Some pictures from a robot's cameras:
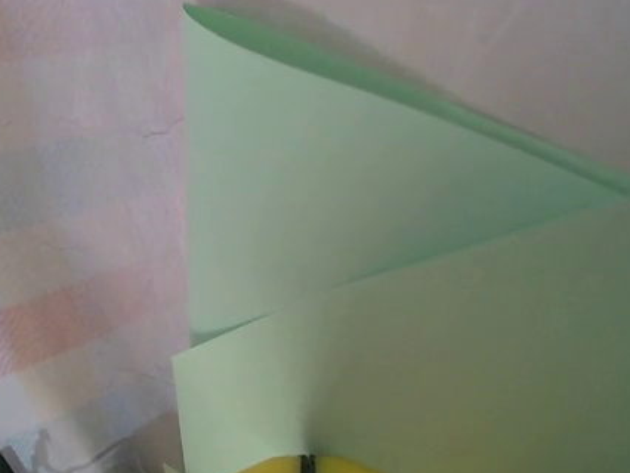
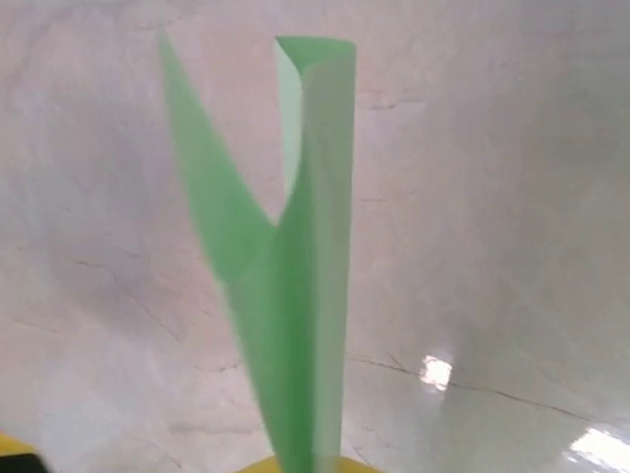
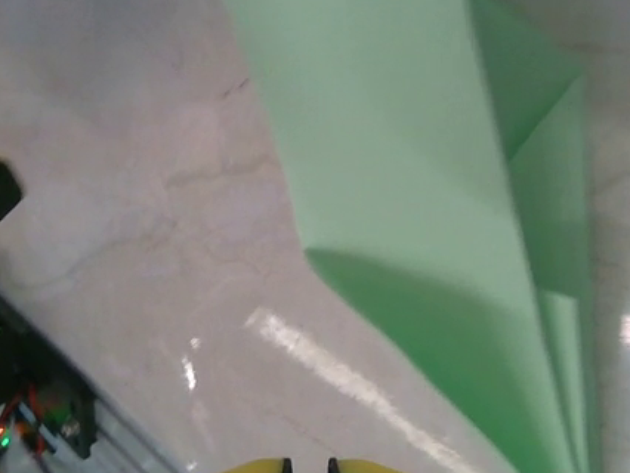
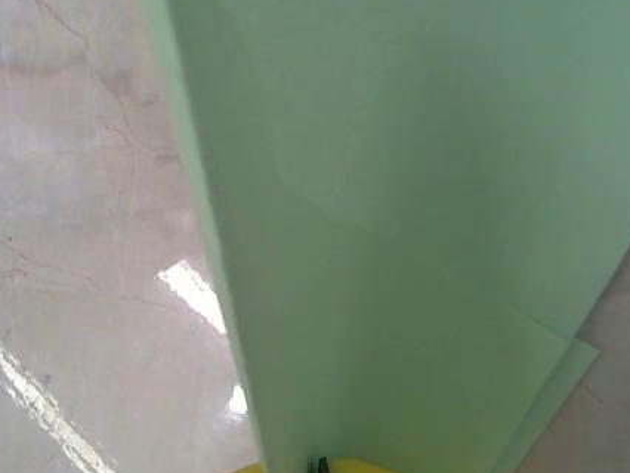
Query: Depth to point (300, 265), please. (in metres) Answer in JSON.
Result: {"result_m": 0.094}
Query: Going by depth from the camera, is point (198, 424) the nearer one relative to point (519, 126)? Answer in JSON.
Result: {"result": false}
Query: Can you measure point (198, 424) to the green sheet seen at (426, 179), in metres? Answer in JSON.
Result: {"result_m": 0.059}
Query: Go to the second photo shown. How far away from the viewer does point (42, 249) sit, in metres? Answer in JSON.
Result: {"result_m": 0.322}
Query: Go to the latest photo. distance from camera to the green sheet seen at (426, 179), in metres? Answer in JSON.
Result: {"result_m": 0.086}
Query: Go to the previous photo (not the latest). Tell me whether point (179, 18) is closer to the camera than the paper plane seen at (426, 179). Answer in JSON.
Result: {"result": false}
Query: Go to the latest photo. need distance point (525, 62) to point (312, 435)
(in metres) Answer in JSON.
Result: {"result_m": 0.065}
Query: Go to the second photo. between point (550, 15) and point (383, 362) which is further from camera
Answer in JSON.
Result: {"result": "point (383, 362)"}
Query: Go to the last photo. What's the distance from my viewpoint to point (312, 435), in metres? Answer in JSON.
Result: {"result_m": 0.094}
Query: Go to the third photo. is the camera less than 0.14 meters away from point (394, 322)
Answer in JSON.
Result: {"result": false}
